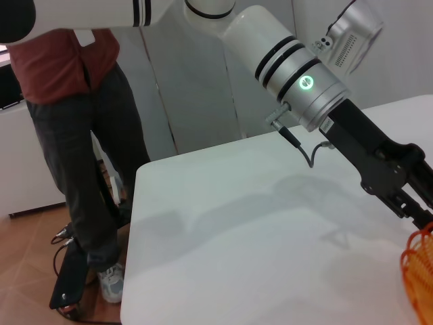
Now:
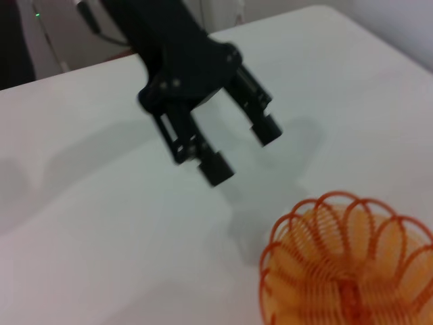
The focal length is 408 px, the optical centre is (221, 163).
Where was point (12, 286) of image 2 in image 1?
[183, 286]
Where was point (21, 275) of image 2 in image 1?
[190, 279]
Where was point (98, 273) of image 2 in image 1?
[250, 282]
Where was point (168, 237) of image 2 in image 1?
[306, 261]
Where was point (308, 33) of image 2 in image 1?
[421, 115]
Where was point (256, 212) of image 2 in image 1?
[384, 248]
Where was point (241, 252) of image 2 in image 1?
[373, 276]
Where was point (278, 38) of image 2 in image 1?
[393, 118]
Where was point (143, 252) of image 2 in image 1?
[285, 270]
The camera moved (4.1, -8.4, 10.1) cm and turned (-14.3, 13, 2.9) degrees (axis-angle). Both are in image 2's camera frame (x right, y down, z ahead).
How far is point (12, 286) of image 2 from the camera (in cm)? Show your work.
Match in image 1: (183, 286)
Lens distortion: small
Without the rotation = (183, 286) rotated by (14.3, -13, -2.9) degrees = (93, 187)
Disparity in y = 187 - 286 = -99 px
Pixels from centre = 187 - 163 = 24 px
Depth = (focal length * move down - pixels from centre * move ahead) / disparity = (408 * (-8.4) - 24 * 10.1) / (-99) = (-3427.2 - 242.4) / (-99) = -3669.6 / (-99) = 37.1 cm
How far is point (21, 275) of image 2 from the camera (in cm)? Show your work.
Match in image 1: (190, 279)
Lens distortion: small
Without the rotation = (190, 279) rotated by (14.3, -13, -2.9) degrees = (100, 180)
Disparity in y = 180 - 275 = -95 px
Pixels from centre = 180 - 163 = 17 px
Depth = (focal length * move down - pixels from centre * move ahead) / disparity = (408 * (-8.4) - 17 * 10.1) / (-95) = (-3427.2 - 171.7) / (-95) = -3598.9 / (-95) = 37.9 cm
